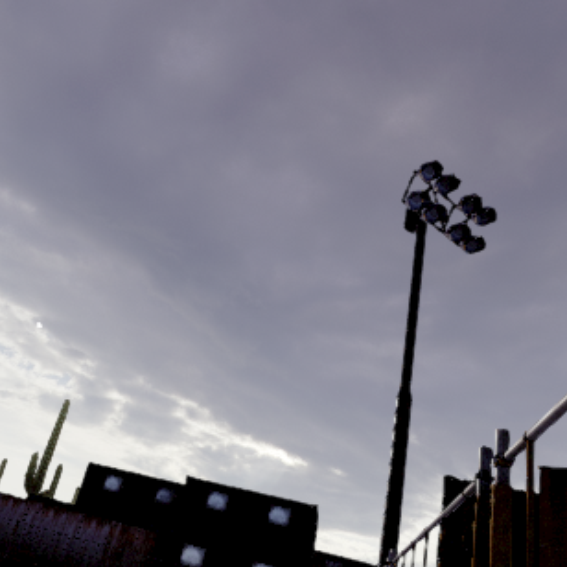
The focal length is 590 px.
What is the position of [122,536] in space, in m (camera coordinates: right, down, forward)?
(-6.79, 10.51, 23.35)

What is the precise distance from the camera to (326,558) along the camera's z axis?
40553mm

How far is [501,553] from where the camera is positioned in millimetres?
2207

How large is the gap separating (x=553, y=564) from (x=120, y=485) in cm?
2914

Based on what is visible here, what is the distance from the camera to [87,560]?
2291cm

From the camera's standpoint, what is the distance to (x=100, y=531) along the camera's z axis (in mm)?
23472

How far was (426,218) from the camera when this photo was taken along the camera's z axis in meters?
15.8

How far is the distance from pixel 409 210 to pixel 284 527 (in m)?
15.8

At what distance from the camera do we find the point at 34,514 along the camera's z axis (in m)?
23.9

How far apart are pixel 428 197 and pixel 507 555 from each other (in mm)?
13790

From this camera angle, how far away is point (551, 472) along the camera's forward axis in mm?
3606

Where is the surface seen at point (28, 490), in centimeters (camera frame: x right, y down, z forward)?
(-1626, 1316, 3498)

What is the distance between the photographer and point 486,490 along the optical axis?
2580 mm

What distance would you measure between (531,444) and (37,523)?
26.3 meters

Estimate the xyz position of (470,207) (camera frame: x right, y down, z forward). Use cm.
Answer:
(480, -198, 1660)

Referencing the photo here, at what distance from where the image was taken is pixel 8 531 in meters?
23.5
